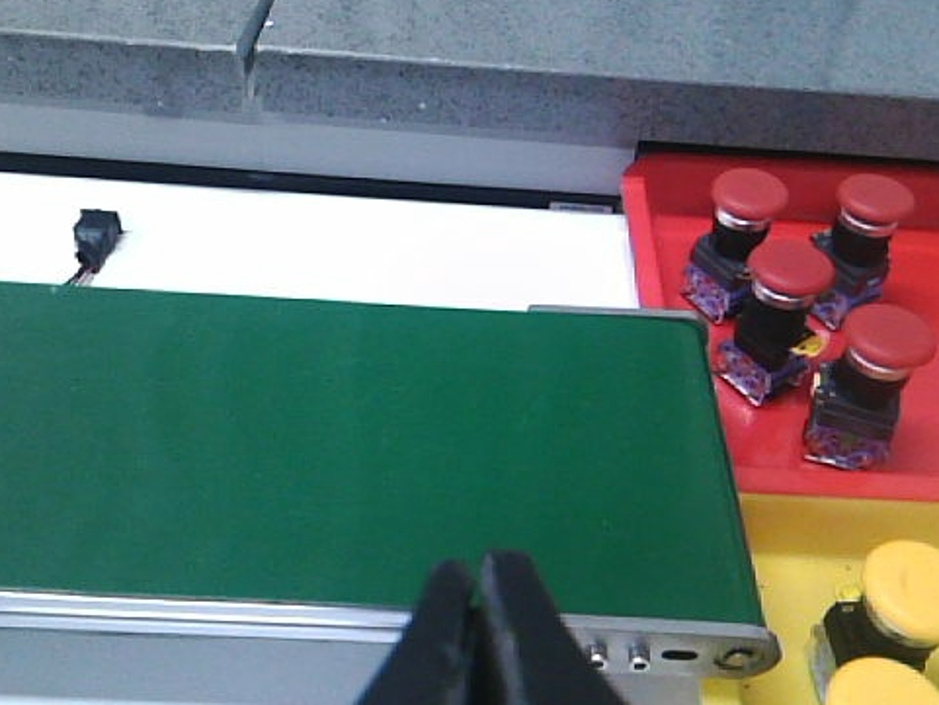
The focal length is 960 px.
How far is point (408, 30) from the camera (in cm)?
54.0
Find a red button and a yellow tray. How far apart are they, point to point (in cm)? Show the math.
Red button: at (752, 196), depth ≈ 47.5 cm
Yellow tray: at (809, 539), depth ≈ 41.4 cm
Offset across the image ≈ 15.9 cm
Depth offset = 47.5 − 41.4 = 6.1 cm
Distance = √(offset across the image² + depth offset²) = √(15.9² + 6.1²) = 17.0 cm
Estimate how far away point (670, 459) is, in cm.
36.5
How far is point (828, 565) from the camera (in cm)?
41.7
